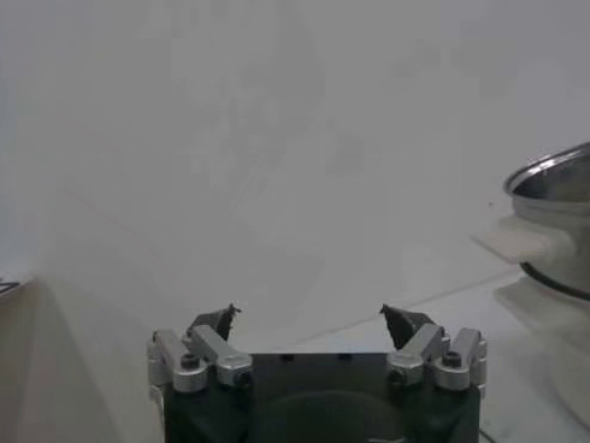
(1) What is the distance between the camera and the white handle @ [520, 240]? Answer in a sentence.
Solution: The white handle @ [520, 240] sits 0.307 meters from the camera.
(2) I need the length of the white handle @ [520, 240]. Answer in a sentence.
Solution: End to end, the white handle @ [520, 240] spans about 0.060 meters.
